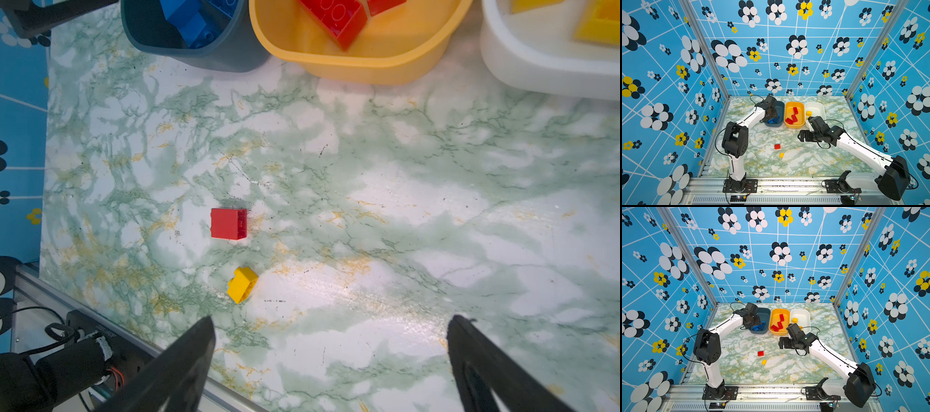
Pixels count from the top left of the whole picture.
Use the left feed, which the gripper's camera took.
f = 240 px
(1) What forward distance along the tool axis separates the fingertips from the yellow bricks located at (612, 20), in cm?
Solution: About 11.3 centimeters, forward only.
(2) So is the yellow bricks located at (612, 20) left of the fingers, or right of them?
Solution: Going by the photo, right.
